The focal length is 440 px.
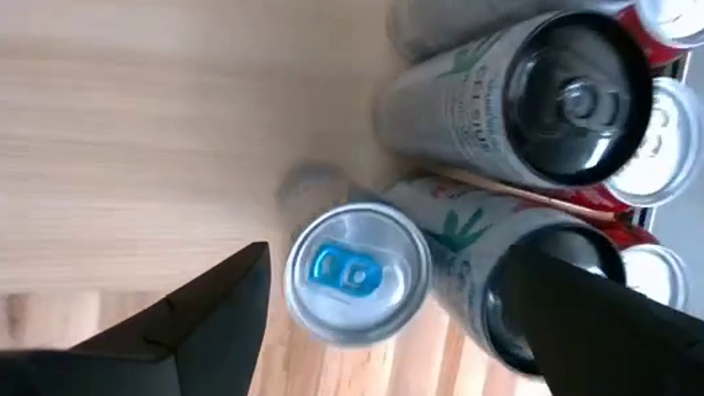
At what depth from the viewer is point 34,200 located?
24.7cm

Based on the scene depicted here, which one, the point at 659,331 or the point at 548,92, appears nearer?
the point at 659,331

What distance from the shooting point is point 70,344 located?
30.7 centimetres

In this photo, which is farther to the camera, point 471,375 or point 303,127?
point 471,375

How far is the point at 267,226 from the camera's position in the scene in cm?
27.6

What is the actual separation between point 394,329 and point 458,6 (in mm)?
135

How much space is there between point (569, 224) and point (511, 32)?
0.211 ft

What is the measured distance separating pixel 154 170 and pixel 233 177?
0.045 m

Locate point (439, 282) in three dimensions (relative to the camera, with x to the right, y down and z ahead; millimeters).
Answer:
(33, 32, 165)

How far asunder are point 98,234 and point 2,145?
69 mm

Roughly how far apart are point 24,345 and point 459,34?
0.342m

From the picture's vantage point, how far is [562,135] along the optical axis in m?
0.133

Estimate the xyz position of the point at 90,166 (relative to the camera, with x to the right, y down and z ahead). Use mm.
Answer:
(-150, -18, 250)

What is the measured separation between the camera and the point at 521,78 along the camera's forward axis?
0.425 ft

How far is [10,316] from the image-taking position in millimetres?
295

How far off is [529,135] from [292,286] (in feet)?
0.295

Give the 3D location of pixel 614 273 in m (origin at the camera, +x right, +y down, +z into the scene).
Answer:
(0.087, 0.025, 0.142)

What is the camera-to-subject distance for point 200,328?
0.218ft

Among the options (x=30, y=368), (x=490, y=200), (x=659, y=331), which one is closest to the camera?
(x=30, y=368)

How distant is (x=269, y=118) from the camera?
265mm

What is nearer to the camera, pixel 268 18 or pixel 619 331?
pixel 619 331

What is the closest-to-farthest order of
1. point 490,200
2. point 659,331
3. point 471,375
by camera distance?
1. point 659,331
2. point 490,200
3. point 471,375

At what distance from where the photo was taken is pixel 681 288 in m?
0.194
